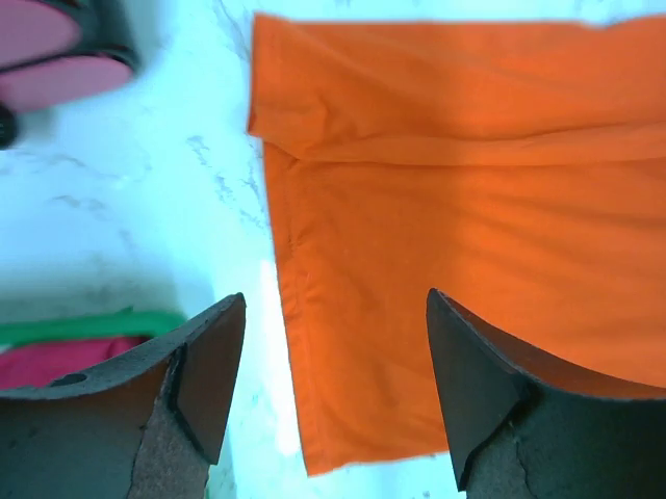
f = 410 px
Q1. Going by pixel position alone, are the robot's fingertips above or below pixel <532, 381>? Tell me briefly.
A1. The robot's fingertips appear above pixel <532, 381> in the frame.

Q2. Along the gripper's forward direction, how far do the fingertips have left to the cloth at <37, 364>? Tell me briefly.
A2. Approximately 1.4 cm.

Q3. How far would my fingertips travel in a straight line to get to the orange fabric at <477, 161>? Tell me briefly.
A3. Looks like 19.3 cm.

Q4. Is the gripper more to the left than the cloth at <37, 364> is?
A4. No

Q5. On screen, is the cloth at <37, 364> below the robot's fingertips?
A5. Yes.

